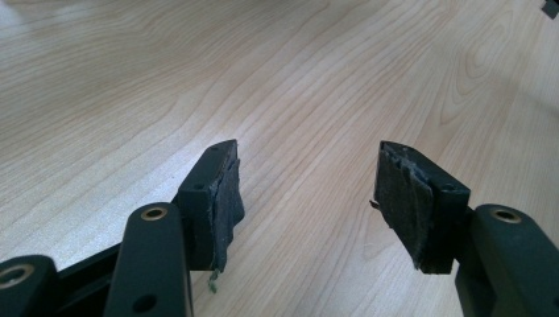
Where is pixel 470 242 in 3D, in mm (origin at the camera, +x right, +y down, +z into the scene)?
(46, 20, 68)

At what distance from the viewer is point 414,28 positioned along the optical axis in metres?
0.256

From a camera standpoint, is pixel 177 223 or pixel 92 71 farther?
pixel 92 71

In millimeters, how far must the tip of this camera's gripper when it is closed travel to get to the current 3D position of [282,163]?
47

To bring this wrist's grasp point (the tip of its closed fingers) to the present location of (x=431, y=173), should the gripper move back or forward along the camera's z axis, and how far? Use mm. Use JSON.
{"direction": "back", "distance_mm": 34}

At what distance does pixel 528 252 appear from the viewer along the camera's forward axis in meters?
0.055

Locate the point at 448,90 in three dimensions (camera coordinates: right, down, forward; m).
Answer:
(0.140, -0.056, 0.235)

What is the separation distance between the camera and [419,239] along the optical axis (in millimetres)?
76

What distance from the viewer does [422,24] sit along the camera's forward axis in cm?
26.4

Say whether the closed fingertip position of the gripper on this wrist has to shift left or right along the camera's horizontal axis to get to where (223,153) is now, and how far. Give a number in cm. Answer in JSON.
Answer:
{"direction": "left", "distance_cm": 2.8}

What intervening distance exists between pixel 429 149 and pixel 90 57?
0.702 feet

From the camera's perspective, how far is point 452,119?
0.725 feet

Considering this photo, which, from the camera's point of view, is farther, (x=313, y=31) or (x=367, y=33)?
(x=367, y=33)

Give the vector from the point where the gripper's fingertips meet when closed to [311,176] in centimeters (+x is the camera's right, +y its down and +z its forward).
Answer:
(0.8, 0.8, 4.9)

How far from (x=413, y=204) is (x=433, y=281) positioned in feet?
0.348

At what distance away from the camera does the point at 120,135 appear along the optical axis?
13.6 centimetres

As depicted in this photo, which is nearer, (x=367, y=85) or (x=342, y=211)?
(x=342, y=211)

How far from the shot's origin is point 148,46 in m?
0.161

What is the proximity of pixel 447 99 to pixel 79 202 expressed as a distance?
0.254 meters

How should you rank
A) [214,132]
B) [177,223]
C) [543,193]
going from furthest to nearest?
[543,193]
[214,132]
[177,223]

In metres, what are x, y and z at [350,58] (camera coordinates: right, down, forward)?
(0.052, -0.074, 0.211)

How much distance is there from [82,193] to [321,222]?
11.1 centimetres

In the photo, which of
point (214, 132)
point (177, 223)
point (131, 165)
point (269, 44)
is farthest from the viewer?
point (269, 44)

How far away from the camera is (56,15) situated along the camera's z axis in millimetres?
151

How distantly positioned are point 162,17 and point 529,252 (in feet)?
0.644

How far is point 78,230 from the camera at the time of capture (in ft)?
0.378

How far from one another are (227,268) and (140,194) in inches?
2.01
